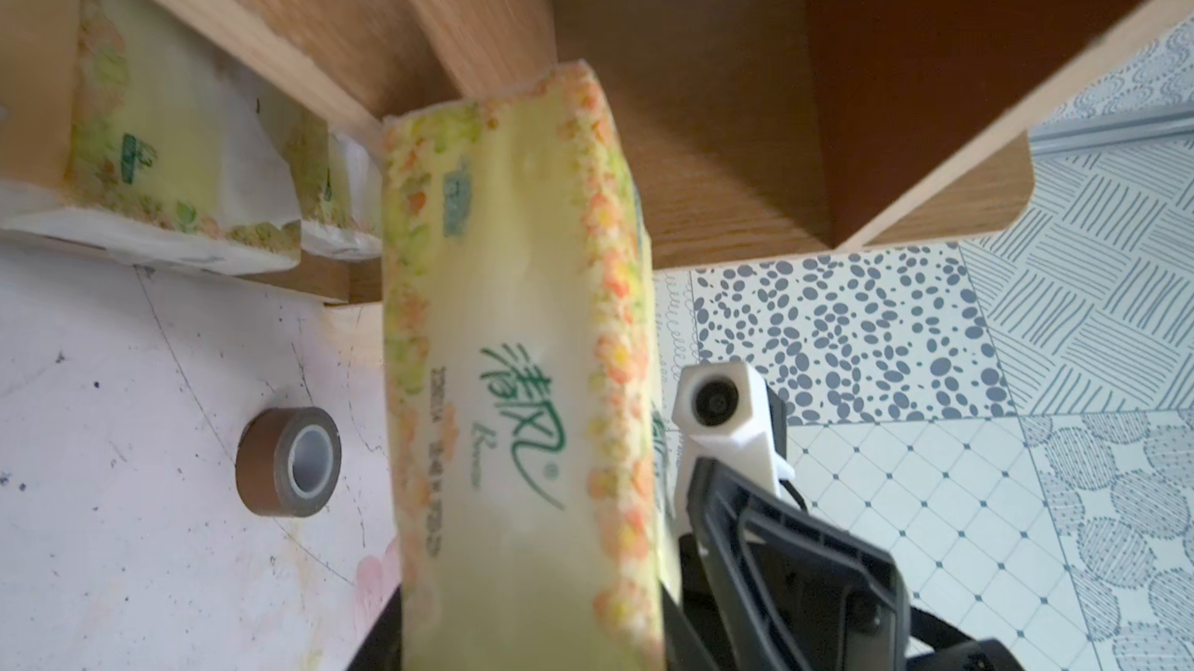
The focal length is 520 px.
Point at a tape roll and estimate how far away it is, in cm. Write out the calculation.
Pixel: (291, 439)
Edge pixels: (236, 462), (340, 462)
Span in pixels = 340 - 236 = 104 px
Real span ~ 5.7 cm
Depth = focal length * real span / span in pixels = 520 * 5.7 / 104 = 28.5 cm
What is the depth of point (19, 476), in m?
0.188
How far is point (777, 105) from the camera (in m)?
0.288
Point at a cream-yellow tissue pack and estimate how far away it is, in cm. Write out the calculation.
Pixel: (519, 338)
Edge pixels: (389, 432), (652, 424)
Span in pixels = sqrt((652 - 389)**2 + (432 - 424)**2) = 263 px
Real span ~ 3.6 cm
Depth = focal length * real span / span in pixels = 520 * 3.6 / 263 = 7.1 cm
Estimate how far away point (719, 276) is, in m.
0.775
